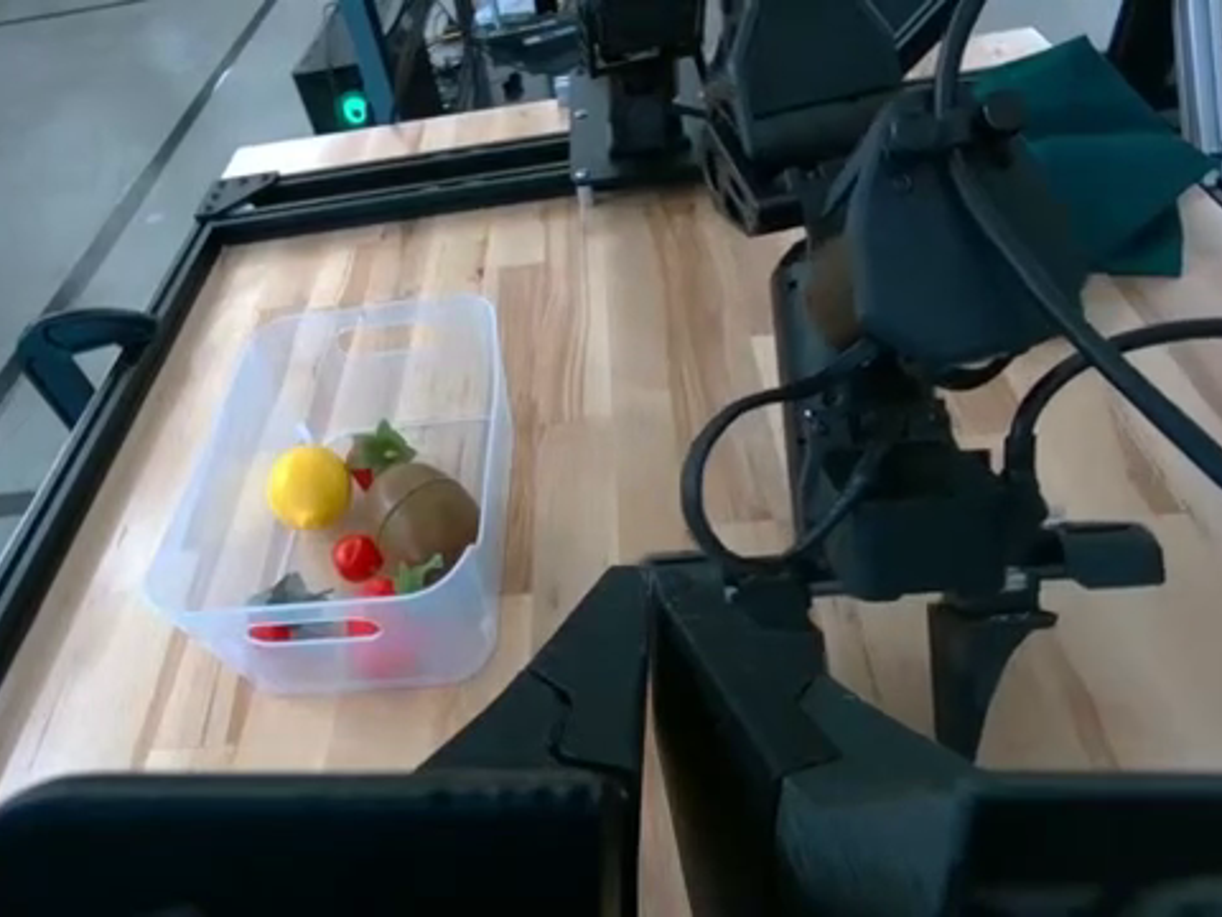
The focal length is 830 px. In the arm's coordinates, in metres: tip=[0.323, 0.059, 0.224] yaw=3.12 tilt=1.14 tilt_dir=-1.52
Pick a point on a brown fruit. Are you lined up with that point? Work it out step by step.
Brown fruit: at (421, 505)
Where the gripper would land if lowered vertically: below the image
Offset right in the image ≈ -0.121 m
Offset up in the image ≈ 0.204 m
Image right, in the arm's axes = (cos(yaw), sin(yaw)) = (cos(3.12), sin(3.12)) = (-1.000, 0.022)
Image up, in the arm's axes = (-sin(yaw), cos(yaw)) = (-0.022, -1.000)
Move = offset right * image right + offset up * image up = -0.121 * (-1.000, 0.022) + 0.204 * (-0.022, -1.000) = (0.117, -0.207) m
Target = tip + move = (0.323, 0.059) + (0.117, -0.207) = (0.440, -0.148) m
Distance to move = sqrt(0.117^2 + (-0.207)^2) = 0.238 m
Lined up (within 0.02 m)? 0.238 >= 0.02, so no
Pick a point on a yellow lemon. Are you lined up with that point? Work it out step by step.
Yellow lemon: at (309, 480)
Where the gripper would land if lowered vertically: below the image
Offset right in the image ≈ -0.183 m
Offset up in the image ≈ 0.228 m
Image right, in the arm's axes = (cos(yaw), sin(yaw)) = (cos(3.12), sin(3.12)) = (-1.000, 0.022)
Image up, in the arm's axes = (-sin(yaw), cos(yaw)) = (-0.022, -1.000)
Move = offset right * image right + offset up * image up = -0.183 * (-1.000, 0.022) + 0.228 * (-0.022, -1.000) = (0.178, -0.232) m
Target = tip + move = (0.323, 0.059) + (0.178, -0.232) = (0.501, -0.173) m
Distance to move = sqrt(0.178^2 + (-0.232)^2) = 0.292 m
Lined up (within 0.02 m)? 0.292 >= 0.02, so no
